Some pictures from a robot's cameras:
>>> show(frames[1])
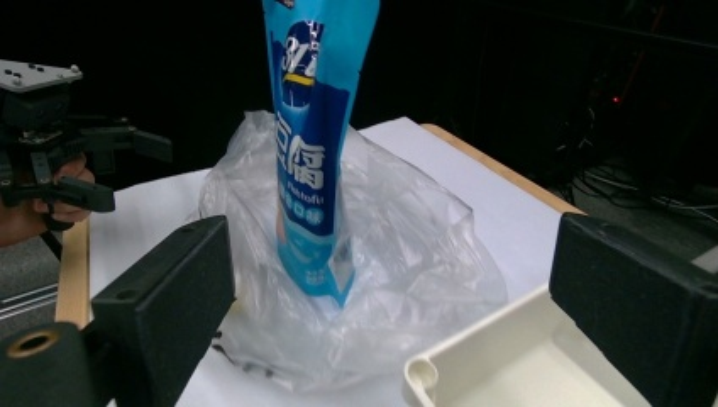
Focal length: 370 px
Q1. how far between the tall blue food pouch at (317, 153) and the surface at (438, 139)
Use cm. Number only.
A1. 39.8

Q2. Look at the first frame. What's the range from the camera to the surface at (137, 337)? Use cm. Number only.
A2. 5.7

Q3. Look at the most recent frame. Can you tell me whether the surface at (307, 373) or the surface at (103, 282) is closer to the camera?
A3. surface at (307, 373)

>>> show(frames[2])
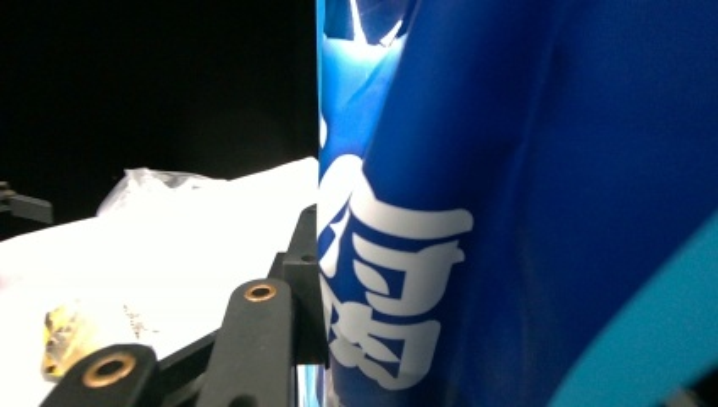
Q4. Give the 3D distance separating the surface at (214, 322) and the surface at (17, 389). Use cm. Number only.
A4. 17.1

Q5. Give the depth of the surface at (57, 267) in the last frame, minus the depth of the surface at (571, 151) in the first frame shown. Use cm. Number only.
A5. -126.6

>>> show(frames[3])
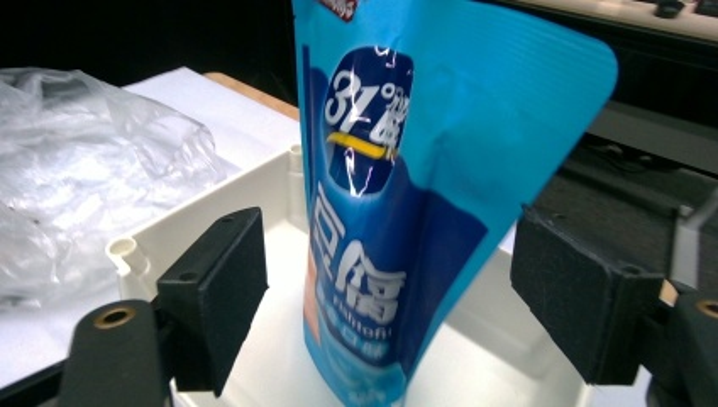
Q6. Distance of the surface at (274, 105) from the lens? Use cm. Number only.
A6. 60.9

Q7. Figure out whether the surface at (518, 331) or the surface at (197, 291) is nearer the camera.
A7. surface at (197, 291)

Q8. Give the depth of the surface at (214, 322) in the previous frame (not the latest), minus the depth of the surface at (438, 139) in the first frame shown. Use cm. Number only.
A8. -21.2

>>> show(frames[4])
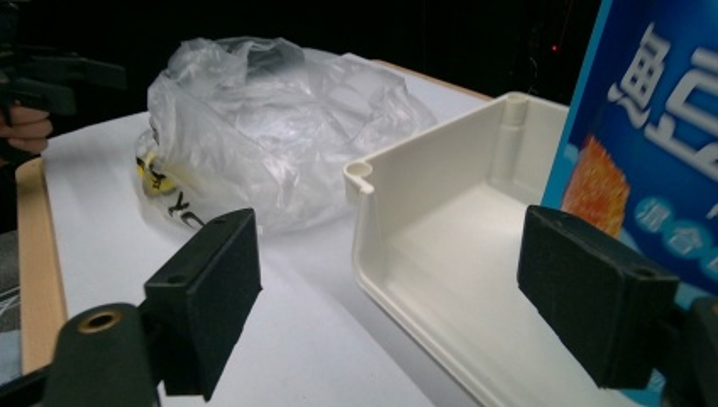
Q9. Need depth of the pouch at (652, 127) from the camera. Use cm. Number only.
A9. 16.2

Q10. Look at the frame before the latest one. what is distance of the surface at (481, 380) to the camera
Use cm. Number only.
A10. 28.5

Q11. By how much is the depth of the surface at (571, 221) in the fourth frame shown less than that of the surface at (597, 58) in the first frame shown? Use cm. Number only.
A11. 143.8

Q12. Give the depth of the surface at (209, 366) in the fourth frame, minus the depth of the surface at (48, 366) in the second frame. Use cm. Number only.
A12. -24.8

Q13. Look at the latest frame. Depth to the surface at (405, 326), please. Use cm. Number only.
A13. 21.6

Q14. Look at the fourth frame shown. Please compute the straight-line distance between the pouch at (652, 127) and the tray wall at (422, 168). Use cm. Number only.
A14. 14.9

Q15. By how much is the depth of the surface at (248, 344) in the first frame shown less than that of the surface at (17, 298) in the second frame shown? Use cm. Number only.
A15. 14.9

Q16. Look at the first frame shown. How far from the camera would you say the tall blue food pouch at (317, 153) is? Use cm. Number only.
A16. 25.5

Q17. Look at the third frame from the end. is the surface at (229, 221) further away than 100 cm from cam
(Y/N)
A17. N

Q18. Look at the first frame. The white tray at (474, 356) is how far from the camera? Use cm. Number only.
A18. 24.7

